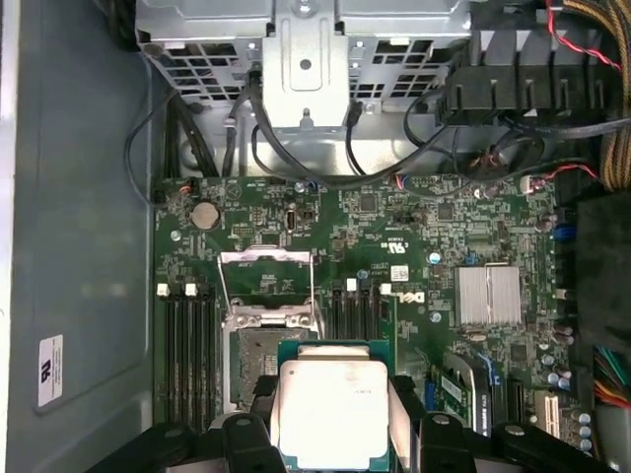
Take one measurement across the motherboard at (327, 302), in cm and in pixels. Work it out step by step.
Real size ≈ 29.3 cm
Endpoints: (157, 295), (556, 312)
Apparent size = √((556 - 157)² + (312 - 295)²) = 399 px
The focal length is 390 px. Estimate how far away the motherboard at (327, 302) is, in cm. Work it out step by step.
Distance from the camera = focal length × real size / apparent size = 390 × 29.3 / 399 = 28.6 cm
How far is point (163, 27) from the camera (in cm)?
22.3
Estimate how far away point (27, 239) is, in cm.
15.8
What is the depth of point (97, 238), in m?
0.224
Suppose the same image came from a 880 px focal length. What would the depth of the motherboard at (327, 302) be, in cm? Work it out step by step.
Distance from the camera = focal length × real size / apparent size = 880 × 29.3 / 399 = 64.6 cm
